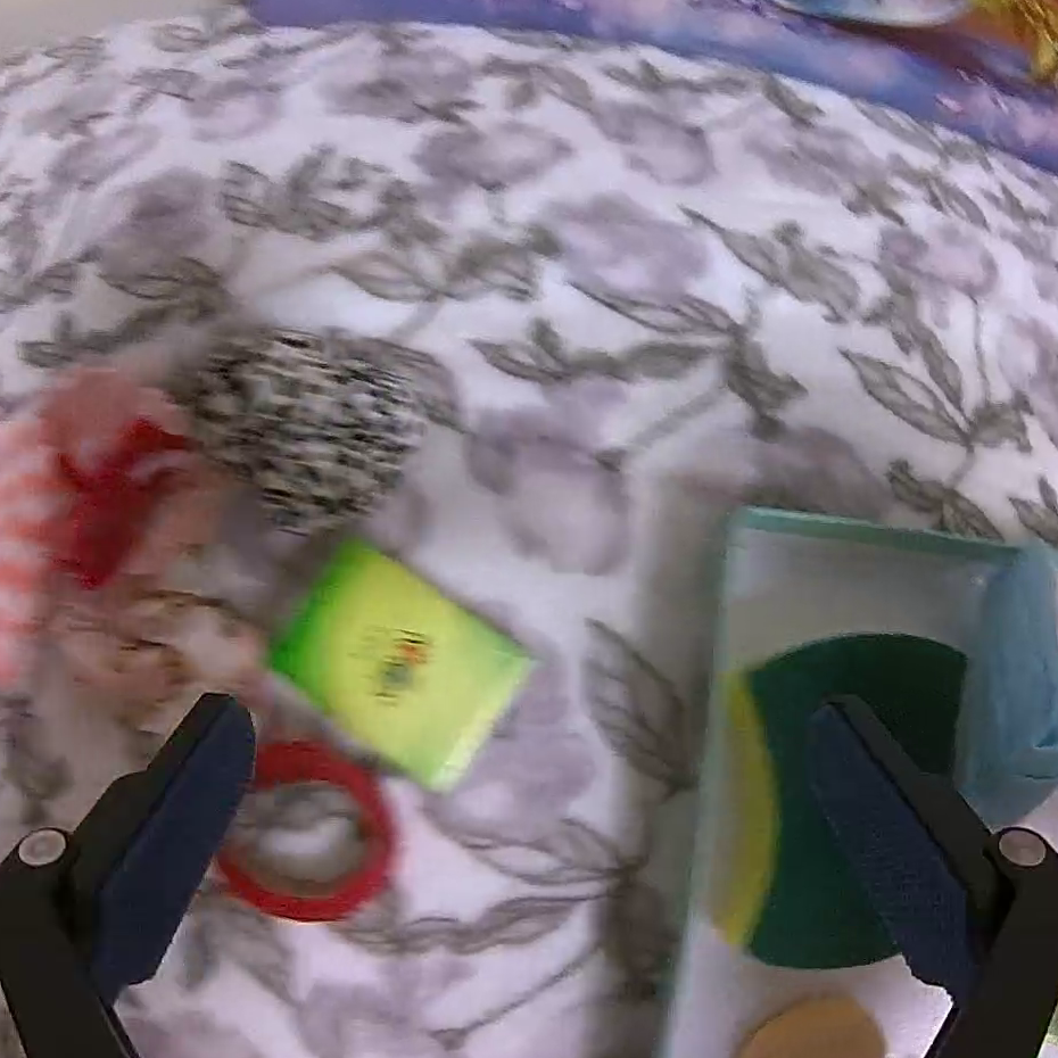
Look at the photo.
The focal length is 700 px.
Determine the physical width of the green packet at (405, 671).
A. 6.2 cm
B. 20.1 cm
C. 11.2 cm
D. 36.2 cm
A. 6.2 cm
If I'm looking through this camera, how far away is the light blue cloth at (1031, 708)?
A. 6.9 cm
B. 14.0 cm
B. 14.0 cm
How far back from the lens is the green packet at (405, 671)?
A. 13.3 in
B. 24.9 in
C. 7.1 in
C. 7.1 in
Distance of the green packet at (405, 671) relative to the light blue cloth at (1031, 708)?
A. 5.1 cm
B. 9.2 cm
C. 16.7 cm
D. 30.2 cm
C. 16.7 cm
